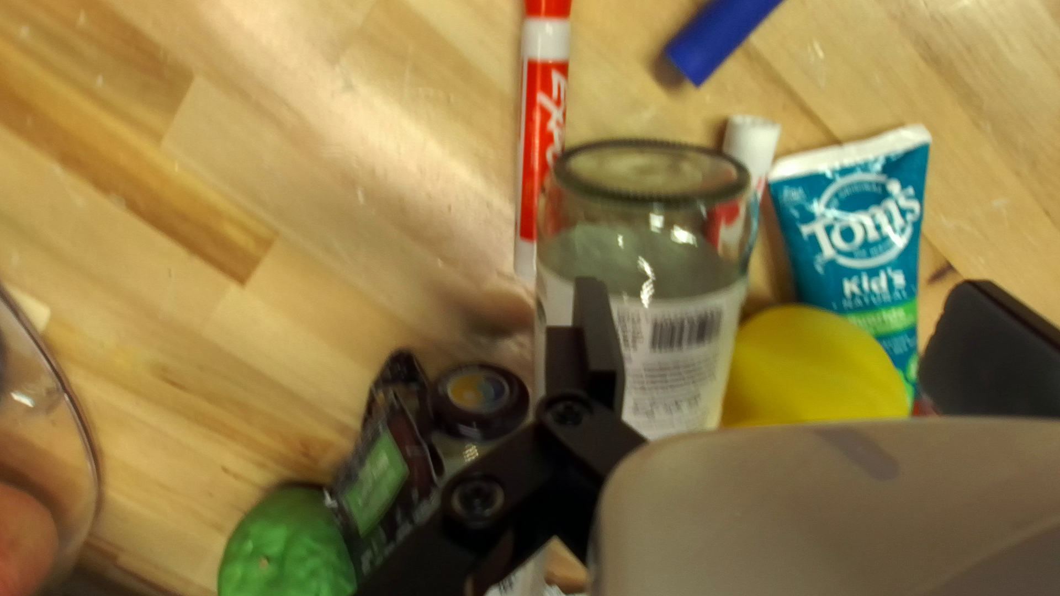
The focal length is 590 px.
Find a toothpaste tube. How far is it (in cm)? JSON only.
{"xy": [844, 187], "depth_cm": 21.6}
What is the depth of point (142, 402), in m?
0.298
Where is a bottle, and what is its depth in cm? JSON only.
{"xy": [642, 226], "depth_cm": 16.9}
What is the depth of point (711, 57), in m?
0.193
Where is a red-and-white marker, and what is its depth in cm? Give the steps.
Location: (546, 25)
Opposite edges: (520, 139), (563, 141)
Size in pixels = sqrt((563 - 520)^2 + (141 - 139)^2) = 43 px
Actual size ≈ 1.6 cm
Depth = focal length * actual size / size in pixels = 590 * 1.6 / 43 = 22.0 cm
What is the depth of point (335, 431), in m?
0.302
